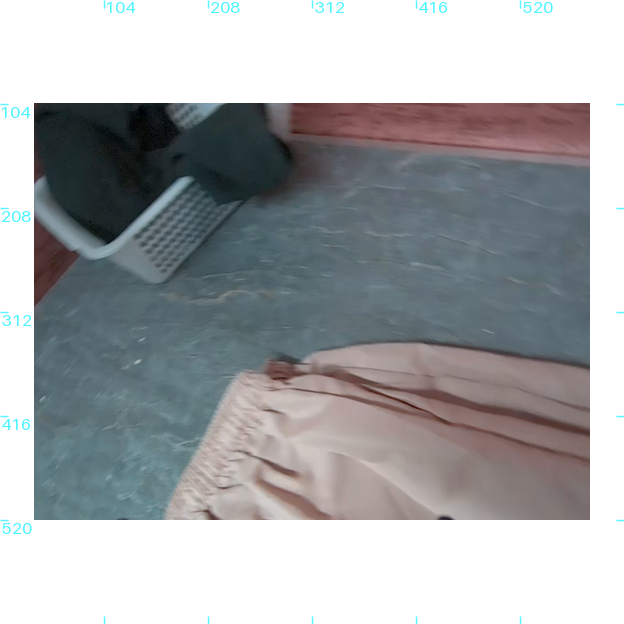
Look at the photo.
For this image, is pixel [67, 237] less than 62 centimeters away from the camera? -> Yes
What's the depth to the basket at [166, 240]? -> Somewhere near 44 centimeters.
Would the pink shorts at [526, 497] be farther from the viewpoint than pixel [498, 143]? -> No
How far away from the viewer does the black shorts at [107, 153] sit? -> Its depth is about 49 centimeters.
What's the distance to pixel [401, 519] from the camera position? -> Around 25 centimeters.
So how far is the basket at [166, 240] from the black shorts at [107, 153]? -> Looks like 17 centimeters.
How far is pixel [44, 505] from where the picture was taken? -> Pixel [44, 505] sits about 35 centimeters away.
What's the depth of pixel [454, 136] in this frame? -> Approximately 51 centimeters.
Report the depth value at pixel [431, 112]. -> Somewhere near 50 centimeters.
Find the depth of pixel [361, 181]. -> I'd say 50 centimeters.
